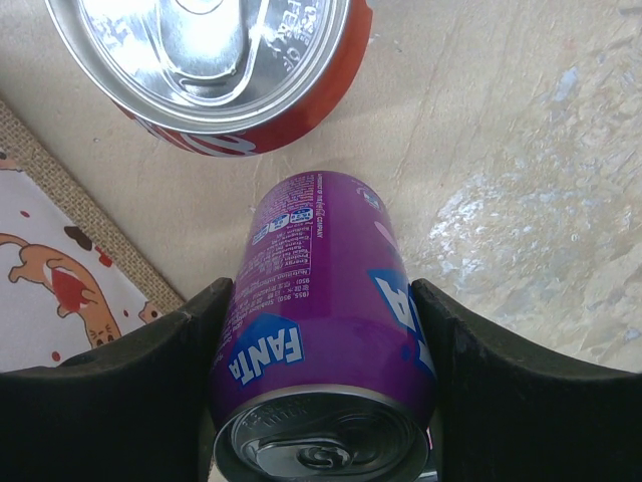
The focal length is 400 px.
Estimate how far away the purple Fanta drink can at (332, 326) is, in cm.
11.2
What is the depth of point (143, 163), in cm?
19.0
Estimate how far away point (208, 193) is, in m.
0.20
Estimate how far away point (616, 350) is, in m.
0.23
